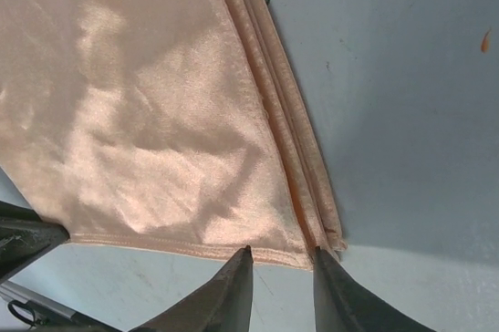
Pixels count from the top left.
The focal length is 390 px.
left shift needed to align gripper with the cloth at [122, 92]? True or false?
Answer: true
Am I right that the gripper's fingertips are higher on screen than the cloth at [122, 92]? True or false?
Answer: False.
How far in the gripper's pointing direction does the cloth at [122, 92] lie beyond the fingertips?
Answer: 2.6 in from the fingertips.
